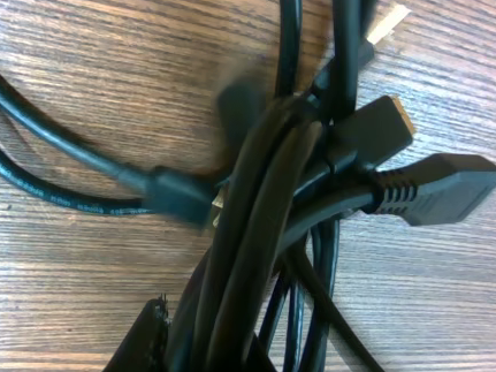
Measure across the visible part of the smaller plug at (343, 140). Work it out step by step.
Real size: about 1.3 cm
Endpoints: (334, 125), (360, 168)
Apparent size = sqrt((360 - 334)^2 + (168 - 125)^2) = 50 px
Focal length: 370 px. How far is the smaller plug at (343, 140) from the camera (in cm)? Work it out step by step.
Distance from the camera = focal length * real size / apparent size = 370 * 1.3 / 50 = 9.6 cm
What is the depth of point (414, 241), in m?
0.167
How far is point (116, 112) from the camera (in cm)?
11.5
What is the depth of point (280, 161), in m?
0.075
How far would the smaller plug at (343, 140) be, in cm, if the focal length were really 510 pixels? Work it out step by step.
Distance from the camera = focal length * real size / apparent size = 510 * 1.3 / 50 = 13.3 cm
